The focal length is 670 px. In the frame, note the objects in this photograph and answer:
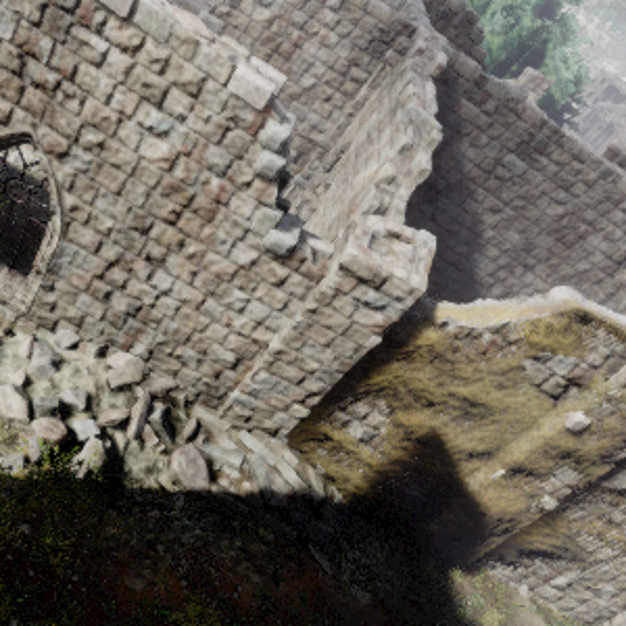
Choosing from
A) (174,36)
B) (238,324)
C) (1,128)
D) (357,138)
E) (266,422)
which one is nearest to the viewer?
(174,36)

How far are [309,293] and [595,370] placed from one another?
187 inches

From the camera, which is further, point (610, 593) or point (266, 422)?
point (610, 593)

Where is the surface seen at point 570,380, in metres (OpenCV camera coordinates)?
(4.14, 1.11, 11.56)

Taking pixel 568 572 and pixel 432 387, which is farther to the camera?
pixel 568 572

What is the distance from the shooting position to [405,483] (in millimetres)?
13310

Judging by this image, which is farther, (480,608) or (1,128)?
(480,608)

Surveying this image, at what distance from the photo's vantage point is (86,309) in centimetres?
1173

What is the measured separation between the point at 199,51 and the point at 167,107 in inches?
37.1

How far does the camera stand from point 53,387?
1114 centimetres

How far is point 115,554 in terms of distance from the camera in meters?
9.84

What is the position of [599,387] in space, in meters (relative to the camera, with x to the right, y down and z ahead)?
(4.55, 1.20, 11.44)

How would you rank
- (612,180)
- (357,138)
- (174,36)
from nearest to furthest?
(174,36) < (357,138) < (612,180)

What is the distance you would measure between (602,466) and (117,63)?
34.0 feet

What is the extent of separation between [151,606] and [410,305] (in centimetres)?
596

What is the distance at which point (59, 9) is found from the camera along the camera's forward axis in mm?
8907

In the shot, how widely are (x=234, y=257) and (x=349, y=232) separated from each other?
189 cm

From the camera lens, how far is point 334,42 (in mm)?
18084

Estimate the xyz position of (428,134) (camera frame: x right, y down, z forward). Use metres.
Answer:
(2.21, -3.54, 13.65)

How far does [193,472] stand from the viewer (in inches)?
453

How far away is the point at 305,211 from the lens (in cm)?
1939

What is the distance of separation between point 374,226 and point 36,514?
6.86m

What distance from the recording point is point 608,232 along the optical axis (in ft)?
67.8
